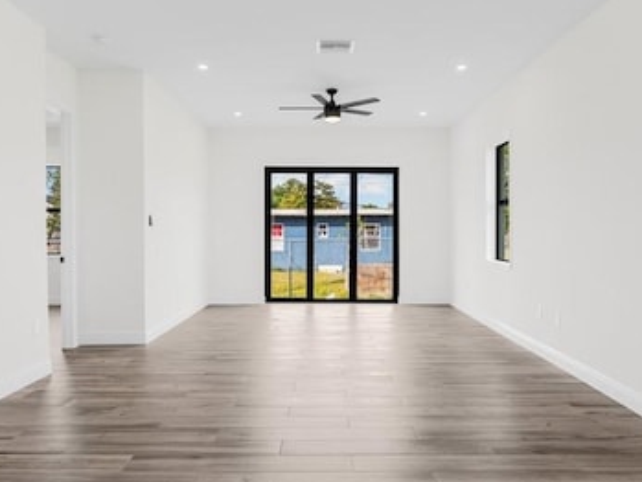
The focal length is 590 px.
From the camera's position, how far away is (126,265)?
603 cm

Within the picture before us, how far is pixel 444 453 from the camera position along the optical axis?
117 inches

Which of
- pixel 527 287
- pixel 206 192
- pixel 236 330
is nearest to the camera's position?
pixel 527 287

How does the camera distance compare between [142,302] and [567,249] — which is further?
[142,302]

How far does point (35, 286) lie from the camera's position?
4633 mm

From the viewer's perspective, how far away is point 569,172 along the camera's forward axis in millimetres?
4687

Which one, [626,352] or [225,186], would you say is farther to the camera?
[225,186]

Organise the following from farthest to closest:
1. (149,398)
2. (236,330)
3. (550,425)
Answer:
(236,330) > (149,398) > (550,425)

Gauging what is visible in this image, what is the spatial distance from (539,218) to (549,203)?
26 centimetres

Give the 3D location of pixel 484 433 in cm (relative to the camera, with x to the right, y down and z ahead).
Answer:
(92, 108, 327)

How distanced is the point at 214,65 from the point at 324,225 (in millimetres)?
4234

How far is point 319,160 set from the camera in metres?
9.47

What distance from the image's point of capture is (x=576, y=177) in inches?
179

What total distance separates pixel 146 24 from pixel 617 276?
12.8 feet

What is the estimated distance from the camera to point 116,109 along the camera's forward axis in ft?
19.9

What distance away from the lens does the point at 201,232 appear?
28.9ft

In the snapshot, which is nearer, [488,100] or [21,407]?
[21,407]

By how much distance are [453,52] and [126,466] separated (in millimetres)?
4241

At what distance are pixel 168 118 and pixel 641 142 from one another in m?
5.19

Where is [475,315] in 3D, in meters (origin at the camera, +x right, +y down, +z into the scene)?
(2.05, 0.99, 7.74)

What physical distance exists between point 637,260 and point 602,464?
1.39 meters

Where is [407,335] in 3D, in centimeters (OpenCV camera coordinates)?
(97, 105, 653)

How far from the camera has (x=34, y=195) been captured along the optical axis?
182 inches
